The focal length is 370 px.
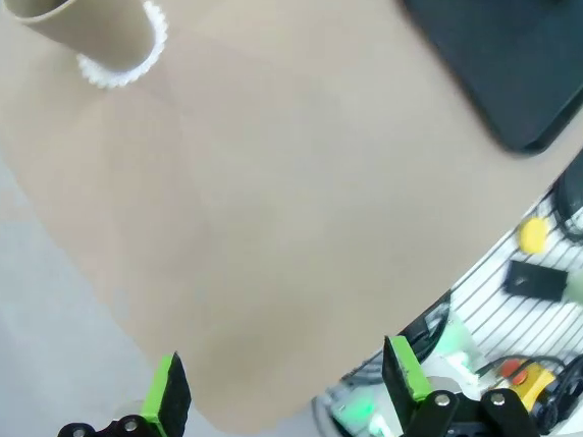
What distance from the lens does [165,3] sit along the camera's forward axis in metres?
0.314

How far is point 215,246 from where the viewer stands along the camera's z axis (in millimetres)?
339

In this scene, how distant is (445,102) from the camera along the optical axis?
1.146ft

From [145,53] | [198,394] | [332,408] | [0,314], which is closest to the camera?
[145,53]

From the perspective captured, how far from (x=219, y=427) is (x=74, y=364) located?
1.187 m

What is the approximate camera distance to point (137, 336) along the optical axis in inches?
13.26

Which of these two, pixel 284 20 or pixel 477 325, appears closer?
pixel 284 20

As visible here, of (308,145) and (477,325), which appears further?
(477,325)

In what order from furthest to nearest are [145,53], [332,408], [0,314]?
[0,314], [332,408], [145,53]

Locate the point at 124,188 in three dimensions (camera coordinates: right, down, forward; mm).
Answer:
(-158, -29, 326)

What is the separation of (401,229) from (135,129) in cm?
27.5

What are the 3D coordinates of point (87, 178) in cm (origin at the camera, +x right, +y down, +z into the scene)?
(-19.8, -4.0, 32.1)

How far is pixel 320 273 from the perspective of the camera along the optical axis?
0.351m

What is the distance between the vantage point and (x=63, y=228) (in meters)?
0.322

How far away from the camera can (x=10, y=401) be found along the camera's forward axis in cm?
116.3

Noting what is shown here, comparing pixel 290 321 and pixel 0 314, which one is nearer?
pixel 290 321

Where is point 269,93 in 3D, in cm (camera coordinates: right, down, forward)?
(-2.0, -11.7, 33.2)

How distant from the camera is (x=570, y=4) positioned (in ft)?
1.153

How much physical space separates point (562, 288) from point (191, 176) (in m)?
0.636

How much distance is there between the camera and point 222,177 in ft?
1.098

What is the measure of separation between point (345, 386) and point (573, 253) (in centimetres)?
48.7

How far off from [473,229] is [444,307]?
17.9 cm

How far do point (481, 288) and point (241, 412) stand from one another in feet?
1.338
